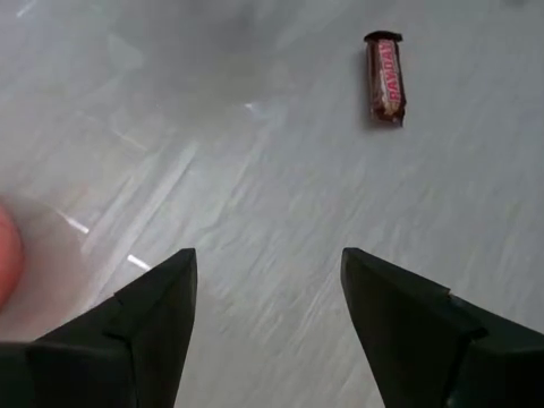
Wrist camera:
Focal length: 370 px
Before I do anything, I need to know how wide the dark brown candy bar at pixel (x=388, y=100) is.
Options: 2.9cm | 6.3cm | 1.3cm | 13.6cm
2.9cm
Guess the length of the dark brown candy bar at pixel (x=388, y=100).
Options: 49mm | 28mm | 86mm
86mm
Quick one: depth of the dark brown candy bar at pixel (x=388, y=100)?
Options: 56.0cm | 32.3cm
32.3cm
